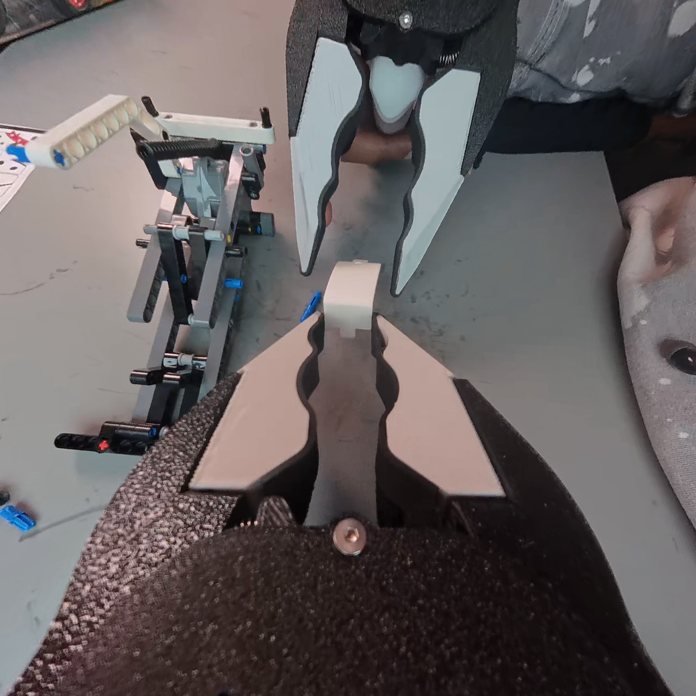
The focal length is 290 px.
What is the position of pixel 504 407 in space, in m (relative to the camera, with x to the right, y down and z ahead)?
(0.091, 0.035, 0.170)

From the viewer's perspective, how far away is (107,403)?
165 mm

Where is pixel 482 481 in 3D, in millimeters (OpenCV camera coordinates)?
(30, 30, 65)

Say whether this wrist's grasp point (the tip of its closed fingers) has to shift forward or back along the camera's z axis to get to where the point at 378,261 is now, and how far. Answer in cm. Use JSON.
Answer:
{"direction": "forward", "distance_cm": 5.5}

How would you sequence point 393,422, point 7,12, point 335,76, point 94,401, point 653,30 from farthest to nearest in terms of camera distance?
1. point 7,12
2. point 653,30
3. point 94,401
4. point 335,76
5. point 393,422

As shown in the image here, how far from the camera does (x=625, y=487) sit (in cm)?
15.5

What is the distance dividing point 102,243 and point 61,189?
7.0 cm

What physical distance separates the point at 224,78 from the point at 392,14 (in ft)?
0.79

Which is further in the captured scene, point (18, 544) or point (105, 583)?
point (18, 544)

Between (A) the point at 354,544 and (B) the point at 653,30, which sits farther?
(B) the point at 653,30

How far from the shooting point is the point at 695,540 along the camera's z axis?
0.15 m

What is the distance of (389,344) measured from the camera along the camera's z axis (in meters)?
0.11

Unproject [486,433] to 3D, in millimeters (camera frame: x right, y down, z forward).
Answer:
(36, 22, 76)

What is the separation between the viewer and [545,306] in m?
0.20

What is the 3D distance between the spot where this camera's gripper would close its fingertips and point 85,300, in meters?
0.18

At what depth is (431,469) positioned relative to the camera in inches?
2.65

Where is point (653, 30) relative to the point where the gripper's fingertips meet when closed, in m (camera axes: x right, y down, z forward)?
(0.196, -0.189, 0.035)

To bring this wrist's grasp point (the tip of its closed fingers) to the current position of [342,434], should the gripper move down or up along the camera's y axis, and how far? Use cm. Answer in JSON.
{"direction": "down", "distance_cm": 6.2}

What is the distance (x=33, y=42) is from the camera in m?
0.30

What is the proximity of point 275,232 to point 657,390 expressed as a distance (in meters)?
0.25

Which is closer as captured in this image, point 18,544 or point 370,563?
point 370,563

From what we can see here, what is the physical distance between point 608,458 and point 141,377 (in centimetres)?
24.7

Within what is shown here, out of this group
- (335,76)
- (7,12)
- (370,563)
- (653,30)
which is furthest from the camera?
(7,12)

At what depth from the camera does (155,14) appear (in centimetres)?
32.4

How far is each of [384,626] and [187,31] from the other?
1.631ft

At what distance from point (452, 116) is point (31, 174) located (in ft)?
1.03

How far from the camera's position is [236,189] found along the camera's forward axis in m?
0.16
